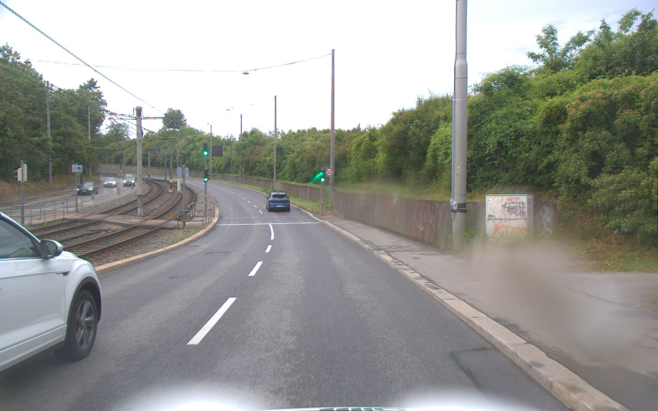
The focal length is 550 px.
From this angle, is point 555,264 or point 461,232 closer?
point 555,264

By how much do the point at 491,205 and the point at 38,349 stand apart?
40.1ft

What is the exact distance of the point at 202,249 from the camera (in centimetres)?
1925

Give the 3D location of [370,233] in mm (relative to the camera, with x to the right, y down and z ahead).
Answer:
(1539, 1244, 23442)

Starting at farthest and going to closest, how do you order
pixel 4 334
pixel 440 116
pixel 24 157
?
pixel 24 157 → pixel 440 116 → pixel 4 334

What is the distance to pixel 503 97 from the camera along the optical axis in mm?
17608

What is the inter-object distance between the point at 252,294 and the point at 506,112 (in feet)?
35.7

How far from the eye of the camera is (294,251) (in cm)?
1734

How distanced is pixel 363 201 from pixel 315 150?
20.3 meters

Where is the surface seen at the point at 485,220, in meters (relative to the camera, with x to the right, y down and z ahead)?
(4.24, 0.49, 15.56)

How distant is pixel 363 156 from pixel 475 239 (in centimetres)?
2515

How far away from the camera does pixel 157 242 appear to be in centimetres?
2196

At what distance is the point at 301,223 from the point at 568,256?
21.6 m

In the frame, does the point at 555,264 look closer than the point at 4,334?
No

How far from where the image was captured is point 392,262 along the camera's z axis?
13754mm

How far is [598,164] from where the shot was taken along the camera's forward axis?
52.2 ft

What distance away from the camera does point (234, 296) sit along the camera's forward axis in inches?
366

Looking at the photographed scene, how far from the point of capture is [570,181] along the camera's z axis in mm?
15444

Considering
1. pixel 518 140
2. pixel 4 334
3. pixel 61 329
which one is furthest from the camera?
pixel 518 140

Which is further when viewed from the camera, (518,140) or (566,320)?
(518,140)

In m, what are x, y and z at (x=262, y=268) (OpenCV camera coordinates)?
(-1.72, 1.51, 13.33)

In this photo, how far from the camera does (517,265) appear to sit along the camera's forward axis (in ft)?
38.9

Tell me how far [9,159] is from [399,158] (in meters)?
41.9
